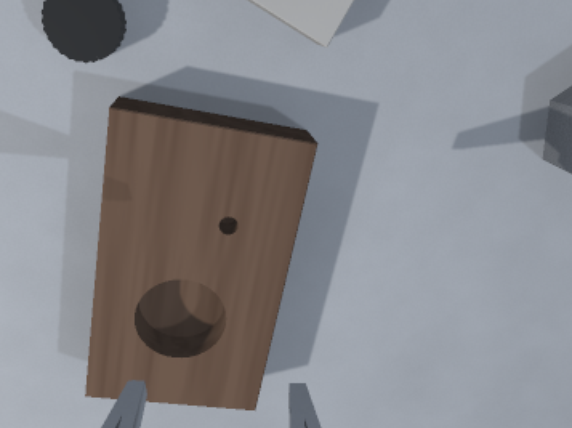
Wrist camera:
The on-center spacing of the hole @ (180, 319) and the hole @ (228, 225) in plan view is 1.6 inches.
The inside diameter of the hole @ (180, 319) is 1.3 inches.
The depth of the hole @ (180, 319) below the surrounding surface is 0.6 inches.
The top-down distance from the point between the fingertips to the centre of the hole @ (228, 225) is 0.6 inches.
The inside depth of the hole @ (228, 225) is 0.4 inches.
